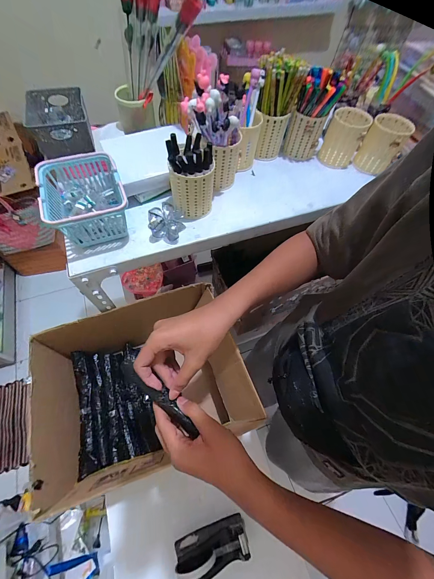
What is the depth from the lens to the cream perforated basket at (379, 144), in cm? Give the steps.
Opposite edges: (400, 115), (368, 174)
Physical size across the line of sight ≈ 16.3 cm
Size in the image = sqrt((400 - 368)^2 + (174 - 115)^2) = 67 px
Focal length ≈ 240 px
Depth = focal length * physical size / size in the image = 240 * 16.3 / 67 = 58.4 cm
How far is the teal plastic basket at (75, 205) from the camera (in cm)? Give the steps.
Opposite edges: (83, 153), (83, 248)
Physical size across the line of sight ≈ 17.1 cm
Size in the image = 248 - 153 = 95 px
Depth = focal length * physical size / size in the image = 240 * 17.1 / 95 = 43.2 cm
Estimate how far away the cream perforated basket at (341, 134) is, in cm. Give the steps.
Opposite edges: (358, 108), (326, 166)
Physical size across the line of sight ≈ 16.5 cm
Size in the image = sqrt((358 - 326)^2 + (166 - 108)^2) = 66 px
Depth = focal length * physical size / size in the image = 240 * 16.5 / 66 = 60.0 cm
